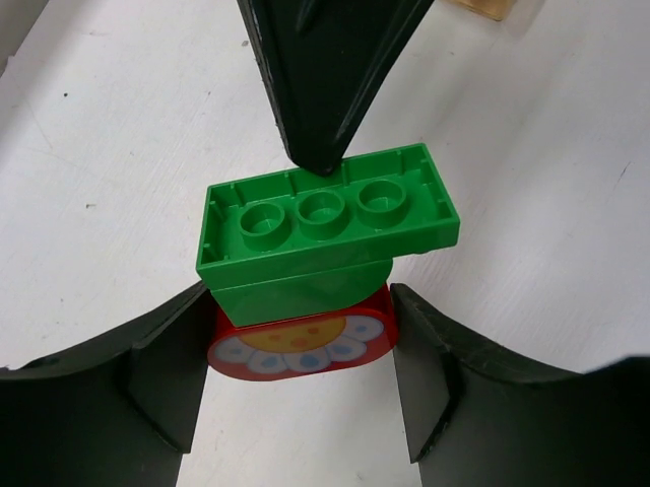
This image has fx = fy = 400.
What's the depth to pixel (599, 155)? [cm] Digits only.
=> 29.8
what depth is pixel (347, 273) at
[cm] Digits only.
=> 10.9
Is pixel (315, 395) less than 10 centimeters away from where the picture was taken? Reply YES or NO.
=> NO
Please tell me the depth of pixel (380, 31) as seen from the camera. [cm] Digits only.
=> 9.7
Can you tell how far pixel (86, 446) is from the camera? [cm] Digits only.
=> 6.7
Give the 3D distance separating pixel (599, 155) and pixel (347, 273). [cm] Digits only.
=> 28.9
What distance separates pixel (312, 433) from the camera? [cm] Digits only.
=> 30.9
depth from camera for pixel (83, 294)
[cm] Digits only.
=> 35.6
